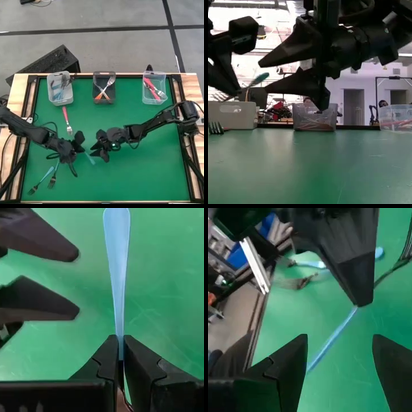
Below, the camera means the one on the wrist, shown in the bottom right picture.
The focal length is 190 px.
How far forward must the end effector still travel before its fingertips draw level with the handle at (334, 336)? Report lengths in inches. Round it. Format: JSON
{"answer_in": 4}
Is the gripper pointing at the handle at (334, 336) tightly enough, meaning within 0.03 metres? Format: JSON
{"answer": false}
